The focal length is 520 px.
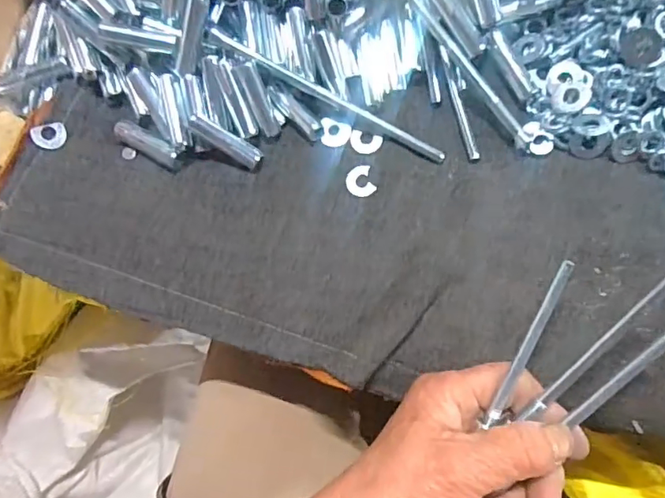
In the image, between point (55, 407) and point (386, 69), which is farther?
point (55, 407)

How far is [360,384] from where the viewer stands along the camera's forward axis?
0.877 feet

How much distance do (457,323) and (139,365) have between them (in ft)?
1.507

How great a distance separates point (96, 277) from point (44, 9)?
0.566ft

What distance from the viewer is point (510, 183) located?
0.287m

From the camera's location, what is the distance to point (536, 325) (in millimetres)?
240

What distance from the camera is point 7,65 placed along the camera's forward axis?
1.064 ft

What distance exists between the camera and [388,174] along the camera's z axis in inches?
11.68

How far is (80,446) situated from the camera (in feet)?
2.207

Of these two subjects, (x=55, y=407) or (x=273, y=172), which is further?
(x=55, y=407)

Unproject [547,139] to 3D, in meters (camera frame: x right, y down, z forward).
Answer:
(0.119, -0.060, 0.286)

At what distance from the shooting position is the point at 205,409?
1.254 ft

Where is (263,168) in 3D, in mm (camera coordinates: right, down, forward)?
(-40, -47, 305)

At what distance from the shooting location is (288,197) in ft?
0.990

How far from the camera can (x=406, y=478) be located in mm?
221

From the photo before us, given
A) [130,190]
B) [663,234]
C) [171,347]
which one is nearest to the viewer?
[663,234]

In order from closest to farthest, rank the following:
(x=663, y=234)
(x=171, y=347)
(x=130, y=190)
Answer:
(x=663, y=234)
(x=130, y=190)
(x=171, y=347)

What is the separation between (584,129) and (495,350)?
12.8 cm

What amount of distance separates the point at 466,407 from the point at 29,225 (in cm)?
26.2

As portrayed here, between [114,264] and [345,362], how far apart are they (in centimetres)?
14.6

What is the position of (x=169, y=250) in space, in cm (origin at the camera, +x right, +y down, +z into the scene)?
(-9.4, 0.1, 30.1)

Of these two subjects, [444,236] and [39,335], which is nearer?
[444,236]

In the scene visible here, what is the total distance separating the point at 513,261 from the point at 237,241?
15.3cm
